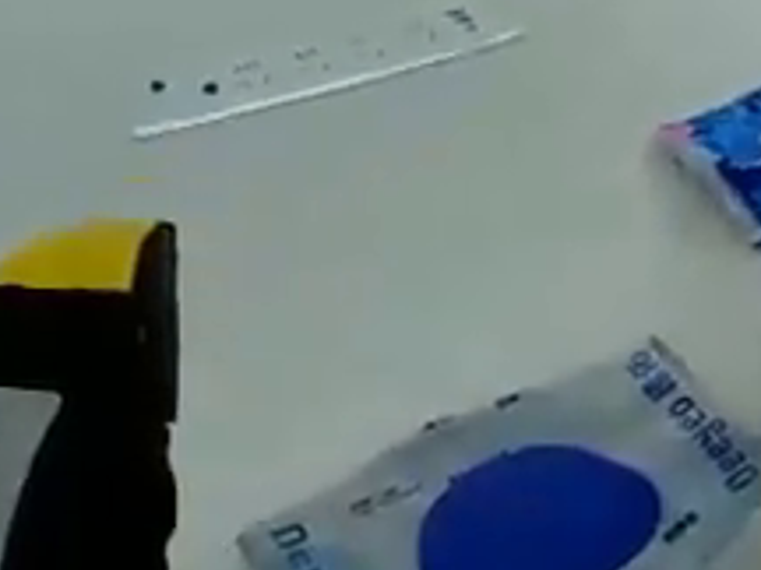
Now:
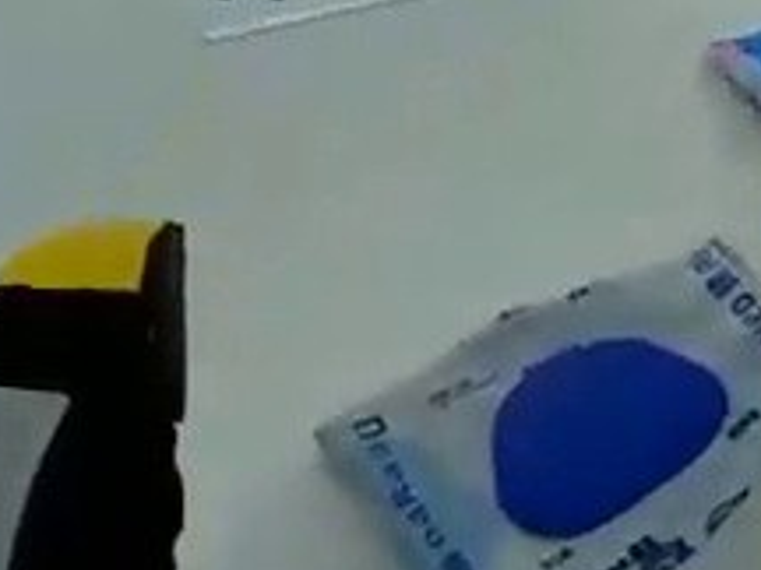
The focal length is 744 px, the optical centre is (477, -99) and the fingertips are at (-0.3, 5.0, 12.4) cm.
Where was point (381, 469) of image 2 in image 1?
out of view
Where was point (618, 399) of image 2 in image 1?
[546, 505]
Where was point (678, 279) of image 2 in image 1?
[613, 382]
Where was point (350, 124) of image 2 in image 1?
[283, 224]
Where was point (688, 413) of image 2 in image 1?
[620, 518]
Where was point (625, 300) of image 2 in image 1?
[556, 406]
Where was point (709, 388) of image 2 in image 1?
[643, 493]
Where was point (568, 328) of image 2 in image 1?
[497, 436]
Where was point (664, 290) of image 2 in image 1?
[598, 394]
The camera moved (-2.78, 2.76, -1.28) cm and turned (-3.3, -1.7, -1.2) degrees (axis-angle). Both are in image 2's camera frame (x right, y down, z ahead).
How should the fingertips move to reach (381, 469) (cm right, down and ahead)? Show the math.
Same point in image 1: out of view, so can't triangulate
Estimated depth ≈ 19.8 cm
Right of the camera ≈ -3.3 cm
Down from the camera ≈ 19.5 cm
From the fingertips = (right, down, depth) - fingertips = (-3.3, 19.5, 19.8) - (-0.3, 5.0, 12.4) = (-3.0, 14.5, 7.4) cm
Between the fingers? no
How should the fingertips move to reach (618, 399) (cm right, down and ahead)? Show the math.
Same point in image 1: (546, 505)
Lens distortion: too large to triangulate
Estimated depth ≈ 25.2 cm
Right of the camera ≈ 5.8 cm
Down from the camera ≈ 20.6 cm
From the fingertips = (right, down, depth) - fingertips = (5.8, 20.6, 25.2) - (-0.3, 5.0, 12.4) = (6.1, 15.6, 12.8) cm
Between the fingers? no
